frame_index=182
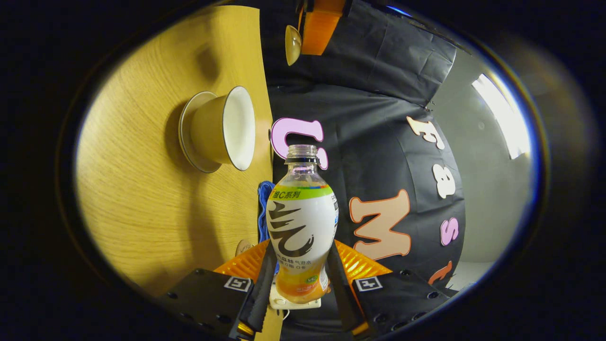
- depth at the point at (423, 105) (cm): 87.3
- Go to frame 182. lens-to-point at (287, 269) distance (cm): 11.2
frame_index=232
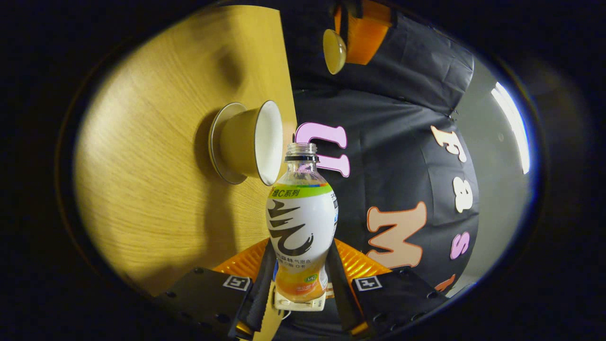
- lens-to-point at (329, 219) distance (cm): 11.0
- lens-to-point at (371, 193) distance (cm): 62.0
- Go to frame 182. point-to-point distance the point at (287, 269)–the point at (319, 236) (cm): 5.3
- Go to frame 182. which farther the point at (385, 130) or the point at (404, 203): point at (385, 130)
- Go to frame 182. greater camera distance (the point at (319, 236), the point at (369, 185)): point at (369, 185)
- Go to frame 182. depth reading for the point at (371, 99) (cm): 78.5
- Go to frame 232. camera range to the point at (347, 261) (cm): 9.2
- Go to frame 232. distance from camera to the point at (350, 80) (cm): 72.1
